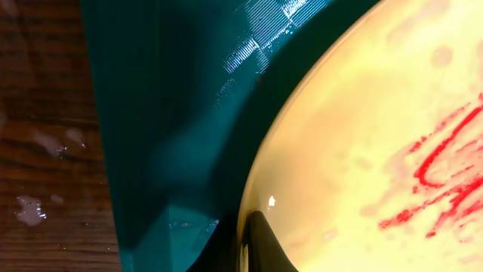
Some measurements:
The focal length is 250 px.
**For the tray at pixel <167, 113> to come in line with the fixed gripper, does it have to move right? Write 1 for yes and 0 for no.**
1

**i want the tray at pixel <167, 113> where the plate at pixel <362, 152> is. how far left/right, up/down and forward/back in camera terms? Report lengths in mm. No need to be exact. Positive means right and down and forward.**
(72, 14, 13)

